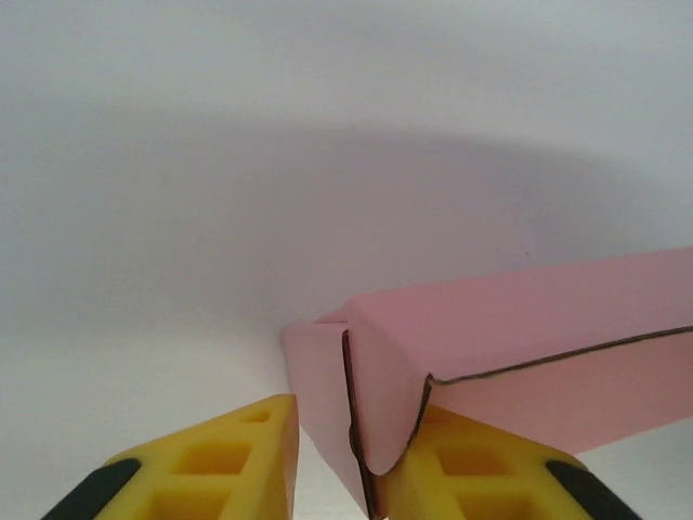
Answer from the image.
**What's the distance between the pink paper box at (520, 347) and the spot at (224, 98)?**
17.7cm

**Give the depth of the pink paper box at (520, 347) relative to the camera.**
7.3cm

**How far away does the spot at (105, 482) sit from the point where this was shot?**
5.8cm

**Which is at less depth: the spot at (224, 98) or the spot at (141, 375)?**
the spot at (141, 375)

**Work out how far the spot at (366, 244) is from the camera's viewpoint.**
20.6cm

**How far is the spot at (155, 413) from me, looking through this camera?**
16.8cm

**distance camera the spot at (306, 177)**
20.3cm

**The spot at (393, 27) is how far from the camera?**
23.2cm

